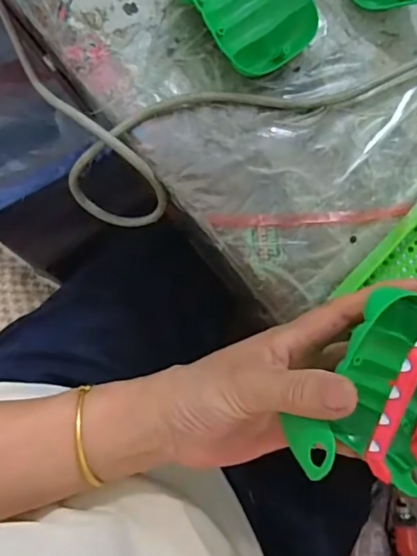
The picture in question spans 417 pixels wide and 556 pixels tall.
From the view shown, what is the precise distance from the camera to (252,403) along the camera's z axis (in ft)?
0.859

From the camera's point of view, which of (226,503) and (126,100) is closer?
(126,100)

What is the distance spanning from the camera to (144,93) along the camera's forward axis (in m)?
0.362

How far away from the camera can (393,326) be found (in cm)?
27.6

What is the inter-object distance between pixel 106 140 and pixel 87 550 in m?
0.249

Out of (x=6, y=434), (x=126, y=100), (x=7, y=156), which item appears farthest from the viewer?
(x=7, y=156)

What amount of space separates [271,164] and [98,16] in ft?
0.540

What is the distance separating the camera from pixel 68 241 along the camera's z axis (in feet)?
2.626

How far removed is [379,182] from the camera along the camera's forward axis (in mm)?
385

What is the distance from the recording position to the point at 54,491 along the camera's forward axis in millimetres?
294

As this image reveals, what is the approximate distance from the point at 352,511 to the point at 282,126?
34.4cm

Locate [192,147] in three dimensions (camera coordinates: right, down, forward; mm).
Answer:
(-12, -95, 364)

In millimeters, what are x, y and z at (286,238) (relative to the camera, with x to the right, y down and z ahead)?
(57, -30, 378)

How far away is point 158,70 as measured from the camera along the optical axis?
0.363m

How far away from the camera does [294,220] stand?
37.3 cm

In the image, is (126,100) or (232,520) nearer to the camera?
(126,100)

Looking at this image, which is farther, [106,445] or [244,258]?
[244,258]

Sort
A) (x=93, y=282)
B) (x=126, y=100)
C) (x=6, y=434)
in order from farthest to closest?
(x=93, y=282), (x=126, y=100), (x=6, y=434)

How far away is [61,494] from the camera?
29.7 centimetres

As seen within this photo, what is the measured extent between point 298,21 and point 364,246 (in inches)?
6.65

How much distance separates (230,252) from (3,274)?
1.030 feet

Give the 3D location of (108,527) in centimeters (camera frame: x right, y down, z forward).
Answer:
(-5.6, 13.9, 29.9)

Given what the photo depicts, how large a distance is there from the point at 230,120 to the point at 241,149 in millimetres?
23
